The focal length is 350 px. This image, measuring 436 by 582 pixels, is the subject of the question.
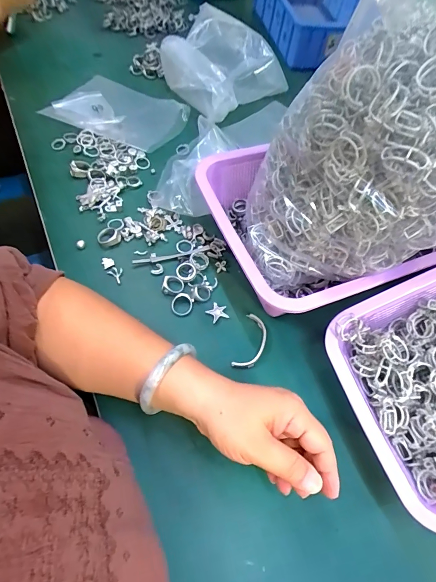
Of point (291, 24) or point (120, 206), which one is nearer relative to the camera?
point (120, 206)

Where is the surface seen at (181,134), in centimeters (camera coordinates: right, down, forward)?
(-5.8, -24.8, 55.6)

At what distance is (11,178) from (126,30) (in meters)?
0.41

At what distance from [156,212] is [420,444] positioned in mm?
379

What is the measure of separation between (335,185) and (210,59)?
1.603 feet

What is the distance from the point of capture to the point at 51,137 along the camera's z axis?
511 mm

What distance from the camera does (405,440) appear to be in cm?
30.5

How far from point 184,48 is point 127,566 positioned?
0.65m

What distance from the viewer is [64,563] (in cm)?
18.7

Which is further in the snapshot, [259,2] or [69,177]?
[259,2]

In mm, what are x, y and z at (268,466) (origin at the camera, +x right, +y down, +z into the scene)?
(36, 125, 250)

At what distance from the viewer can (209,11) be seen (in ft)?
1.83

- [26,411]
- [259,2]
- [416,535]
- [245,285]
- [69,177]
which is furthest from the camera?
[259,2]

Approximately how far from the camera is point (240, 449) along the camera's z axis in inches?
9.92

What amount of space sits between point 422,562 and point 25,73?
0.84 metres

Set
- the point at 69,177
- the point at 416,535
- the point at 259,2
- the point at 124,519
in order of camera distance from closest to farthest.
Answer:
the point at 124,519 < the point at 416,535 < the point at 69,177 < the point at 259,2

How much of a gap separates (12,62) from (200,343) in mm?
599

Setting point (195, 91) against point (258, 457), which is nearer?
point (258, 457)

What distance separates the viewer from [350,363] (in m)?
0.34

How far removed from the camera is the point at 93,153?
0.51 meters

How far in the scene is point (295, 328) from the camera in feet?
1.31

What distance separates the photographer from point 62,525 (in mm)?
194

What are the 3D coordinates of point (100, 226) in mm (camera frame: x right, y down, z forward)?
(-147, -81, 439)
